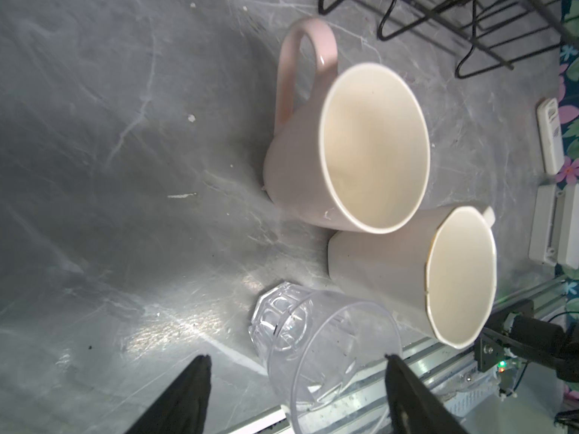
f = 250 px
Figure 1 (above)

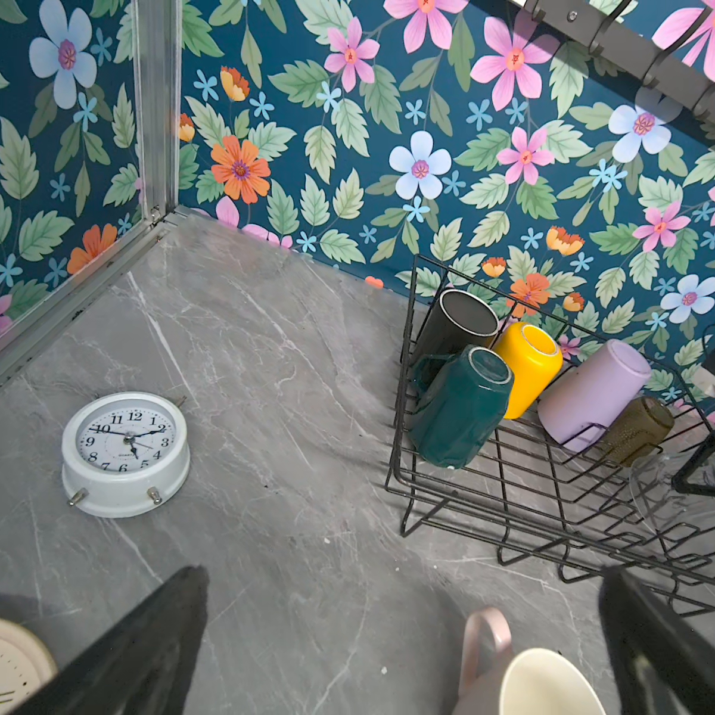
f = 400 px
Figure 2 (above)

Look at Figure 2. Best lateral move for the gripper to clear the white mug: left.
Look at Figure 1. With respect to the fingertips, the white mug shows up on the right side of the frame.
